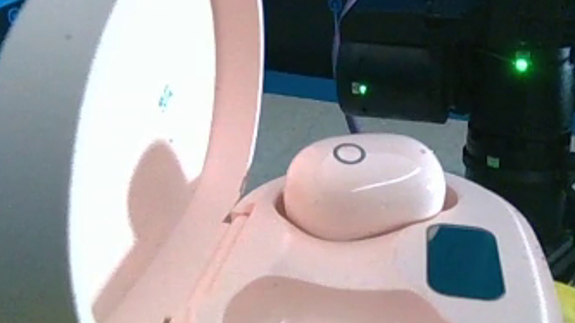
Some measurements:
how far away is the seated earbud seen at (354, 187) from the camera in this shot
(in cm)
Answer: 8.0 centimetres.
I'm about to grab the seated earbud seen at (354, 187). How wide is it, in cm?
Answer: 2.0 centimetres.
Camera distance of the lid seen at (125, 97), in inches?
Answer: 2.9 inches.
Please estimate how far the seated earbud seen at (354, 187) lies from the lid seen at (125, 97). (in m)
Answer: 0.028 metres.
